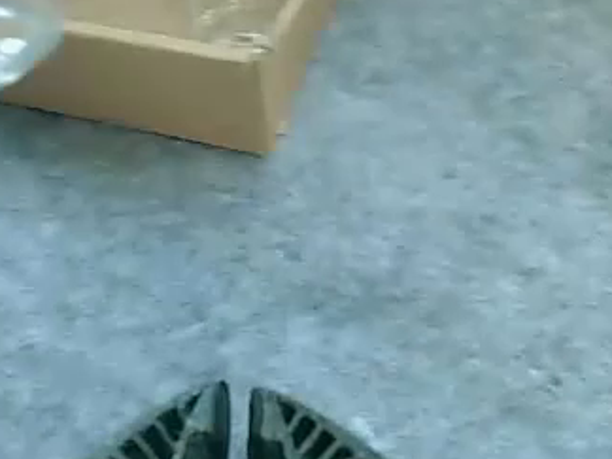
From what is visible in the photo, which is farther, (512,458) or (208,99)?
(208,99)

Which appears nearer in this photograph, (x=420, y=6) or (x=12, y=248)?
(x=12, y=248)

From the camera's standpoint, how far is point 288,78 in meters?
0.269

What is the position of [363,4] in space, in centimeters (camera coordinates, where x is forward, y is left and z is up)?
(31.1, -2.1, 8.2)

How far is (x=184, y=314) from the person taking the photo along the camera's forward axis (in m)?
0.238

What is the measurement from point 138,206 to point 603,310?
0.139 meters

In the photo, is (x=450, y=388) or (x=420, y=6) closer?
(x=450, y=388)

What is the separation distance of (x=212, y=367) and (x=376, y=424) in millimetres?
47

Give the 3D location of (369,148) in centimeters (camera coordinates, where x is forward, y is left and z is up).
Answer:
(27.1, -2.0, 2.6)

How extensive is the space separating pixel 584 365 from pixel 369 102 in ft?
0.362

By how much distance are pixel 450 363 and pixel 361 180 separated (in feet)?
0.220

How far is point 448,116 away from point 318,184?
5.0 centimetres

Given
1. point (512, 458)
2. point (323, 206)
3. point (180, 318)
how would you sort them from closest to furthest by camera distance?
point (512, 458), point (180, 318), point (323, 206)

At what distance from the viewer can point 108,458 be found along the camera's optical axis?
0.105 metres

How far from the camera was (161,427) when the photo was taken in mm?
113

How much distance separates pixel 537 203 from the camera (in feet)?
0.836

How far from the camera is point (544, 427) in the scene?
8.41 inches

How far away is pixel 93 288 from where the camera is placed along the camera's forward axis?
245 millimetres

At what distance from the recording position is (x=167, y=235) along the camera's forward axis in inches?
10.03

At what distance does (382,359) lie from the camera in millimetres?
227

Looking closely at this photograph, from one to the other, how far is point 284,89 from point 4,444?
0.131 m

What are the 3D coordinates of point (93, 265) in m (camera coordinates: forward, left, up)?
(0.249, 0.062, -0.011)

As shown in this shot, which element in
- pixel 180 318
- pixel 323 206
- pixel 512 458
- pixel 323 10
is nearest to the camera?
pixel 512 458
